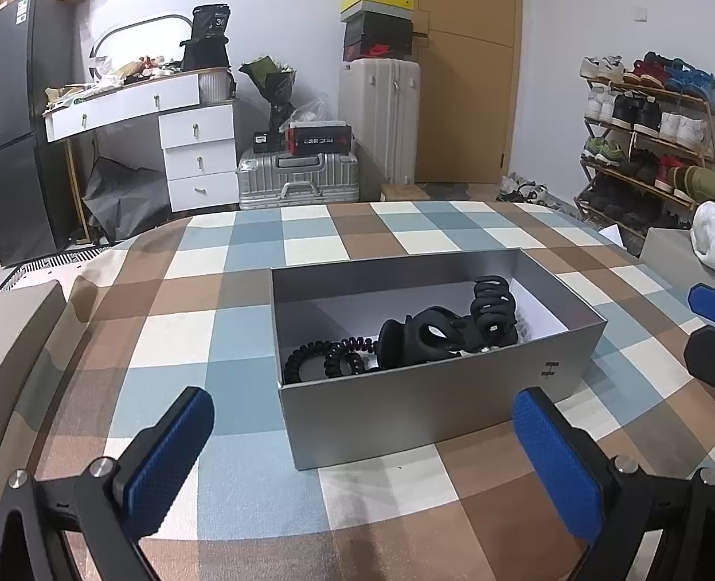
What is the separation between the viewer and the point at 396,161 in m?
1.528

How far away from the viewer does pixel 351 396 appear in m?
0.138

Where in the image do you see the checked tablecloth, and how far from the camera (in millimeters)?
[225, 268], 330 millimeters

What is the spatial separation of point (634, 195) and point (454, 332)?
1.631 metres

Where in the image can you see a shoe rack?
[644,141]

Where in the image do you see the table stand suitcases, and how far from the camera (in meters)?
(300, 179), 1.279 meters

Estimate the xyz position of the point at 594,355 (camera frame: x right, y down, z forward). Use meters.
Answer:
(0.188, 0.051, 0.231)

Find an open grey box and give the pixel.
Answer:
(409,417)

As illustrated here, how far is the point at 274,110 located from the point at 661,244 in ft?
5.564

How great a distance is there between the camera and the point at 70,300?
239 millimetres

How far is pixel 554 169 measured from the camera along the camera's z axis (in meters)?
1.795

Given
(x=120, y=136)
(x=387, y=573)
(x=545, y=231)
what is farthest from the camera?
(x=120, y=136)

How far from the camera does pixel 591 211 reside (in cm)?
136.5

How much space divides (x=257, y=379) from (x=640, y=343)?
320mm

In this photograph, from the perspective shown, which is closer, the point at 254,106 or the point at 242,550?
the point at 242,550

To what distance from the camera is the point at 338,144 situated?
126.1cm

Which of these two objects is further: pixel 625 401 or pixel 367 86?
pixel 367 86

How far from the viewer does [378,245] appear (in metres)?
0.383

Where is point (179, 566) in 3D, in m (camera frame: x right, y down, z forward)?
(-0.080, 0.122, 0.105)

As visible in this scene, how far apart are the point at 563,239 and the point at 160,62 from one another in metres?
1.748

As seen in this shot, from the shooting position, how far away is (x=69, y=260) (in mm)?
1266
